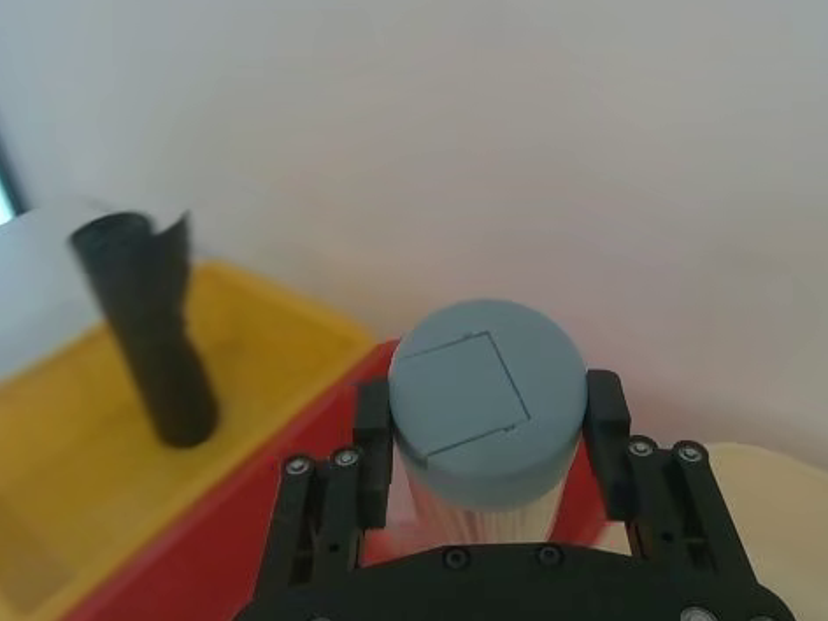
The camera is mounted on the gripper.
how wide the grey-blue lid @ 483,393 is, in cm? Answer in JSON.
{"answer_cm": 4.5}
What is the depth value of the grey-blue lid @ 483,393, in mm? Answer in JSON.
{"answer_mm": 161}
